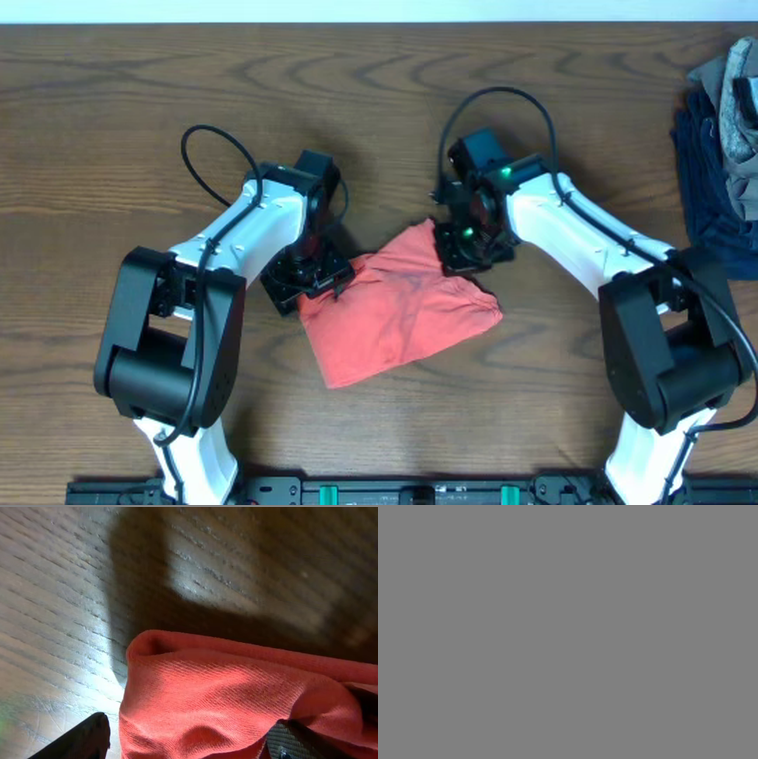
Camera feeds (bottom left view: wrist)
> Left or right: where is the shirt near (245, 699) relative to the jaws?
Right
